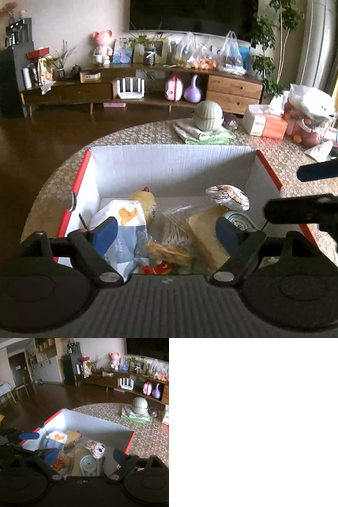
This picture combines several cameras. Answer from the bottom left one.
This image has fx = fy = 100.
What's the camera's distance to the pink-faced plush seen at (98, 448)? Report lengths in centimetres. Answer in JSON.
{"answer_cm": 23.1}
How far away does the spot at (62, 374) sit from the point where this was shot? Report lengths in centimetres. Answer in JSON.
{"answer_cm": 274.2}
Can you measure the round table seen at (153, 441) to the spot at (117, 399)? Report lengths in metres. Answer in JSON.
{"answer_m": 1.487}
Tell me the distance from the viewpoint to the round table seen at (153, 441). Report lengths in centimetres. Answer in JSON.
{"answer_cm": 32.2}
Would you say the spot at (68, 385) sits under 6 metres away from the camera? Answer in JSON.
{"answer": true}
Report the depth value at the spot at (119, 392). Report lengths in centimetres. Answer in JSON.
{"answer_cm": 189.7}
